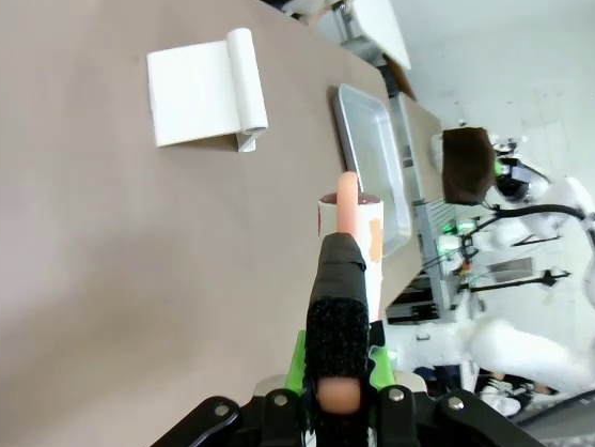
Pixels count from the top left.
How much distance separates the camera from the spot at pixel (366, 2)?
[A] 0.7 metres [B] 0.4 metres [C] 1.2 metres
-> C
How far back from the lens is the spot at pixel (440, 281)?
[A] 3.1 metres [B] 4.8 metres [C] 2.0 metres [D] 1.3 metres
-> C
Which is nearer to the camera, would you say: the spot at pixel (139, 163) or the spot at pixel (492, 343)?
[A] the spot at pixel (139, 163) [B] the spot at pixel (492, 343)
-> A
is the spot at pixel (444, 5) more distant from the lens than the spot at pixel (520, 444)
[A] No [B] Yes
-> B
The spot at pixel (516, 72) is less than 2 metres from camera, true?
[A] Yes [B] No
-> B
